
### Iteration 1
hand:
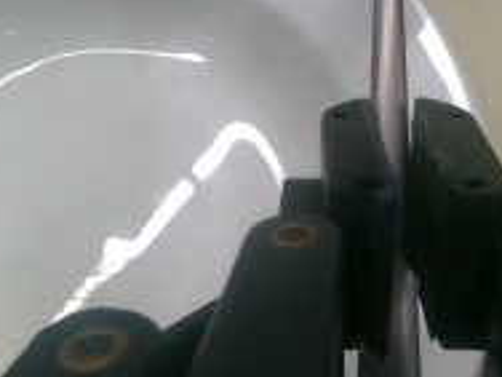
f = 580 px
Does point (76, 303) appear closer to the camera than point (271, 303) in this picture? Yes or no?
no
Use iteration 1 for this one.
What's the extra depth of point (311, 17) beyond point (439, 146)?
Roughly 7.3 cm farther from the camera.
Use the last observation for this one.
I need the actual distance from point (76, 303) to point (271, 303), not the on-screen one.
Roughly 12.0 cm in a straight line.

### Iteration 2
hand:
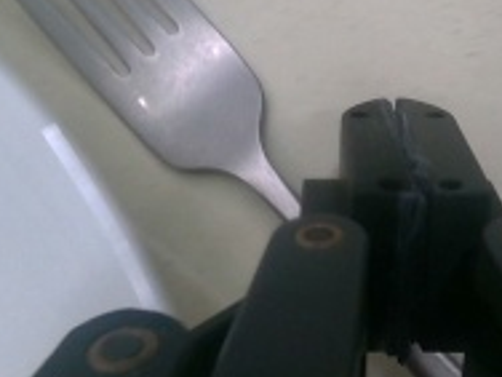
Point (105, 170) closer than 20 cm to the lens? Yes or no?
yes
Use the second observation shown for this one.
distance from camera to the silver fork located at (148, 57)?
Roughly 11.1 cm from the viewpoint.
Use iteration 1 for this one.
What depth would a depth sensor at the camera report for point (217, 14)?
Roughly 17.4 cm from the viewpoint.

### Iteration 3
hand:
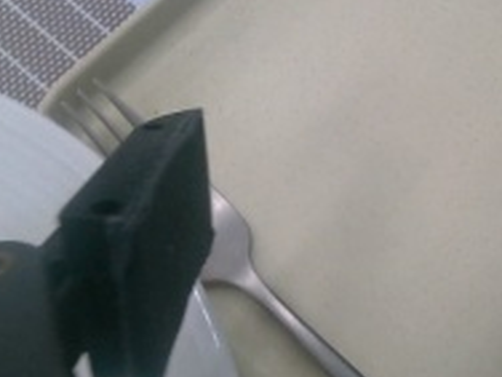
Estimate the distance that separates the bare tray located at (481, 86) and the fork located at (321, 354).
Close to 9.5 cm.
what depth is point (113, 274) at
The depth is 7.9 cm.

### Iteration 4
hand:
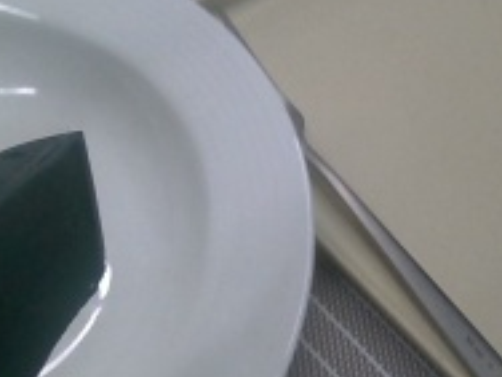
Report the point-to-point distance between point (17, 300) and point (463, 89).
I get 21.1 cm.
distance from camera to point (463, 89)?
Roughly 24.0 cm.
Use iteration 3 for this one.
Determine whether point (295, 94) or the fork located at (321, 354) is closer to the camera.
The fork located at (321, 354) is closer to the camera.
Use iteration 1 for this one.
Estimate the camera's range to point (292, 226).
Approximately 8.2 cm.
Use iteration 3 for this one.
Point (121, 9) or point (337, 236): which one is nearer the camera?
Should be point (337, 236).
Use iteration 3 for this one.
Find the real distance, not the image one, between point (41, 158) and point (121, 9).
Roughly 7.2 cm in a straight line.
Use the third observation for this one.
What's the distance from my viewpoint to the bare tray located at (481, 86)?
The bare tray located at (481, 86) sits about 17.2 cm away.
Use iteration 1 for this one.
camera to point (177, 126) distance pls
It's about 18.2 cm away.
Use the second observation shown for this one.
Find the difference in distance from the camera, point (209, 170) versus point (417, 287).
Looks like 2.7 cm.
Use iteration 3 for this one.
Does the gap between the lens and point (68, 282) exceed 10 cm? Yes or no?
no
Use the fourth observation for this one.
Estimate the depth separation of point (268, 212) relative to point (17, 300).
Point (268, 212) is 10.2 cm farther back.
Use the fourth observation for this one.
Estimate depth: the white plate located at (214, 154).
18.8 cm.
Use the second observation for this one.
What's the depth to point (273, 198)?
10.8 cm, roughly.
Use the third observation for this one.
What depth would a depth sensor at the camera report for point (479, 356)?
It's 15.0 cm away.
